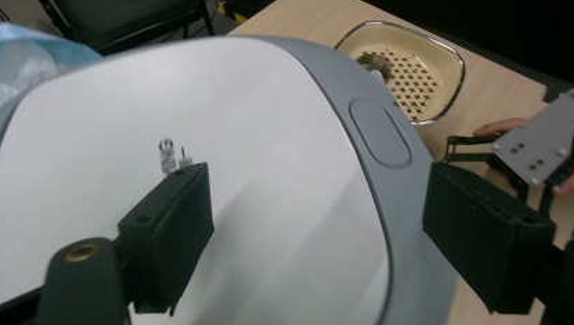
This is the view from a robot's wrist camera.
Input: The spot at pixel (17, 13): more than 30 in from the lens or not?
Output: Yes.
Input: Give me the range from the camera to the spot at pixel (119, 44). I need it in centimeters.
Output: The camera is 93.4 cm from the spot at pixel (119, 44).
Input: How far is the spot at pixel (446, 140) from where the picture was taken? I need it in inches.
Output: I'd estimate 17.8 in.
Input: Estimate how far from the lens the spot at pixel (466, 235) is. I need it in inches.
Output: About 2.9 in.
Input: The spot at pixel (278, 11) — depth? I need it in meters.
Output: Somewhere near 0.598 m.
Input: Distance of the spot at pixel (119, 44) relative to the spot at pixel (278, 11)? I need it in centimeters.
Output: Roughly 61.2 cm in a straight line.
